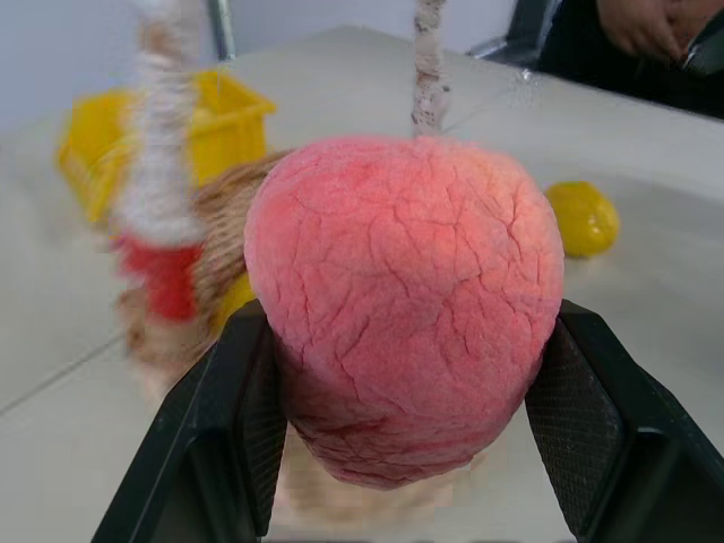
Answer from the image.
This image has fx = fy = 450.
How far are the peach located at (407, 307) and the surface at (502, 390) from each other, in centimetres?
2.2 cm.
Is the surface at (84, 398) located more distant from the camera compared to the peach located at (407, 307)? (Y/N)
Y.
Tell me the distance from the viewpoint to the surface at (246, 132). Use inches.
15.9 in.
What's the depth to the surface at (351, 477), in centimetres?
8.8 cm.
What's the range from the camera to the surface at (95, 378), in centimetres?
28.4 cm.
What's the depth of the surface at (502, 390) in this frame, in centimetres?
7.2 cm.
